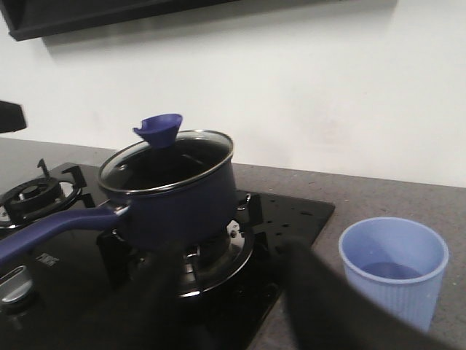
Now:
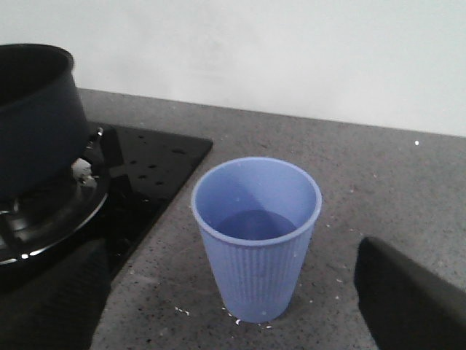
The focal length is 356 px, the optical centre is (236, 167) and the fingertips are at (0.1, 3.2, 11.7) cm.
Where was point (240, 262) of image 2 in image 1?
[383, 298]
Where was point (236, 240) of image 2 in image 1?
[379, 278]
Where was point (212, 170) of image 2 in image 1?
[351, 226]
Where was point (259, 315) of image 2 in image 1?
out of view
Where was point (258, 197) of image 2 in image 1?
[388, 251]
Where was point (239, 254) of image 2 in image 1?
[382, 290]
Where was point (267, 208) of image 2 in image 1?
[396, 260]
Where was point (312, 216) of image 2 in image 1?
[442, 264]
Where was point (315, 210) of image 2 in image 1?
[444, 260]
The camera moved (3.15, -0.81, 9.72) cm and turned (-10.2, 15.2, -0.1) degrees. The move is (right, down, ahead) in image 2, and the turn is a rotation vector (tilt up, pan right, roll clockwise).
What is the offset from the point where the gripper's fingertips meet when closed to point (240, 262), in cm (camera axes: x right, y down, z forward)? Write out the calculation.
Match in image 1: (383, 298)
Lens distortion: small
Without the rotation = (383, 298) rotated by (10.2, -15.2, 0.1) degrees = (277, 224)
Disparity in y = 224 - 262 = -38 px
Pixels from centre = 224 - 167 = 57 px
Depth = (focal length * move down - pixels from centre * move ahead) / disparity = (356 * (-0.81) - 57 * 9.72) / (-38) = (-288.36 - 554.04) / (-38) = -842.4 / (-38) = 22.2 cm
Right of the camera = (x - centre x) * depth / focal length = (240 - 236) * 22.2 / 356 = 0.2 cm
Down from the camera = (y - centre y) * depth / focal length = (262 - 167) * 22.2 / 356 = 5.9 cm
Offset = (right, down, depth) - fingertips = (0.2, 5.9, 22.2) - (0.1, 3.2, 11.7) = (0.1, 2.7, 10.5) cm
Between the fingers? no
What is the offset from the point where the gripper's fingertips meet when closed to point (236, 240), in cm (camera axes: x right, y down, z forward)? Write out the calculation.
Match in image 1: (379, 278)
Lens distortion: small
Without the rotation = (379, 278) rotated by (10.2, -15.2, 0.1) degrees = (274, 206)
Disparity in x = 274 - 236 = 38 px
Pixels from centre = 274 - 236 = 38 px
Depth = (focal length * move right - pixels from centre * move ahead) / disparity = (356 * 3.15 - 38 * 9.72) / 38 = (1121.4 - 369.36) / 38 = 752.04 / 38 = 19.8 cm
Right of the camera = (x - centre x) * depth / focal length = (236 - 236) * 19.8 / 356 = 0.0 cm
Down from the camera = (y - centre y) * depth / focal length = (240 - 167) * 19.8 / 356 = 4.1 cm
Offset = (right, down, depth) - fingertips = (0.0, 4.1, 19.8) - (0.1, 3.2, 11.7) = (-0.1, 0.9, 8.1) cm
Between the fingers? no
